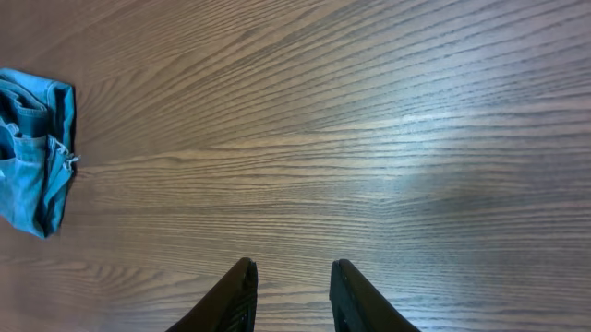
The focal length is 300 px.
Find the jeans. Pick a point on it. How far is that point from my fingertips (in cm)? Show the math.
Where the fingertips would meet: at (292, 274), depth ≈ 9.5 cm
Jeans: at (38, 107), depth ≈ 47.9 cm
Ahead = object depth - fingertip depth = 47.9 - 9.5 = 38.4 cm
Right of the fingertips ≈ -41.1 cm
Down from the fingertips ≈ -12.7 cm
Straight-line distance = √(ahead² + right² + down²) = √(38.4² + (-41.1)² + (-12.7)²) = 57.7 cm
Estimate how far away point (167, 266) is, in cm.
41.5
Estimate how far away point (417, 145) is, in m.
0.262
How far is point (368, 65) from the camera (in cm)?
27.4
